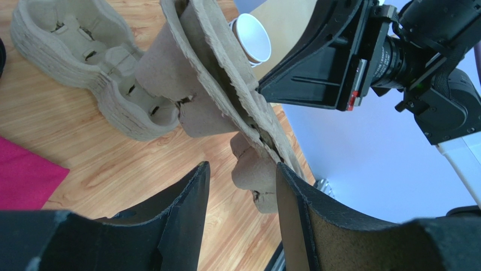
Is the red cloth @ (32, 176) to the gripper's left or to its right? Answer in JSON.
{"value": "left"}
The red cloth: still ahead of the fingertips after they advance 10 cm in the direction they face? Answer in JSON.
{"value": false}
